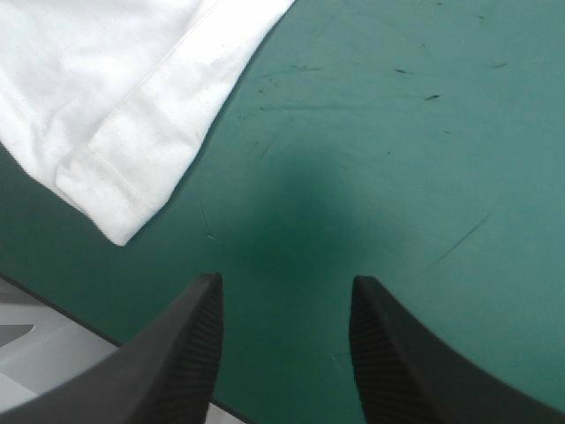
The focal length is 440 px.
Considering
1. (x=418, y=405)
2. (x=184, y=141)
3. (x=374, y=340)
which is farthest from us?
(x=184, y=141)

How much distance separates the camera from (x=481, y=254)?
0.677 ft

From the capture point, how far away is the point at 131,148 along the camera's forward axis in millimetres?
194

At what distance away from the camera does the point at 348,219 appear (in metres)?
0.21

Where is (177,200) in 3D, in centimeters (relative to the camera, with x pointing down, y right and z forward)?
(0.5, -5.1, 21.3)

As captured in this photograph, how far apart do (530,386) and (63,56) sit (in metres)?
0.27

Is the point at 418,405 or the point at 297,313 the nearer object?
the point at 418,405

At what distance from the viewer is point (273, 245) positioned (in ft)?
0.69

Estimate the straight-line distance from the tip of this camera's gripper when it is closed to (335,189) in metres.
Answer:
0.10

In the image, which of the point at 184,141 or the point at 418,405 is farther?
the point at 184,141

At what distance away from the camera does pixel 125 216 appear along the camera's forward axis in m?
0.20

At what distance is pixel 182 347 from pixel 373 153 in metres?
0.15

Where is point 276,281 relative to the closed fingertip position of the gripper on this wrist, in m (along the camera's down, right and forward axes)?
(0.012, -0.004, 0.090)

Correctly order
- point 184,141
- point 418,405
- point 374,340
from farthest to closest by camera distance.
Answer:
point 184,141 → point 374,340 → point 418,405

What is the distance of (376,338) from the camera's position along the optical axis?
0.10 m

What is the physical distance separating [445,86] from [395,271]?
8.9 cm

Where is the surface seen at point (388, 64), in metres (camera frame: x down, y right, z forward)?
(-0.058, 0.050, 0.202)

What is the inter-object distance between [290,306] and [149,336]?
13.4cm

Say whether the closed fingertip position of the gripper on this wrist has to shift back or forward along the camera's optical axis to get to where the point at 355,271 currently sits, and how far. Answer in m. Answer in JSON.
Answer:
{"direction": "forward", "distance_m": 0.088}

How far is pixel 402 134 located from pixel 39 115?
0.17 metres

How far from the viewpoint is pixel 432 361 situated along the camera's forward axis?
0.08 metres

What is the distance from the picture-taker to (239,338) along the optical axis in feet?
0.71

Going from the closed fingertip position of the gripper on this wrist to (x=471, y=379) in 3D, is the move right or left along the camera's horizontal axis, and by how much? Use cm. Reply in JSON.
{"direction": "right", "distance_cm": 3.0}

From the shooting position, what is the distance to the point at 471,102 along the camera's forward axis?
0.20m

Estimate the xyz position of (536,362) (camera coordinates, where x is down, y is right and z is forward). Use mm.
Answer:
(81, 121, 209)

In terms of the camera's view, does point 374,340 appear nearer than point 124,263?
Yes

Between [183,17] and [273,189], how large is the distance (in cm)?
9.0
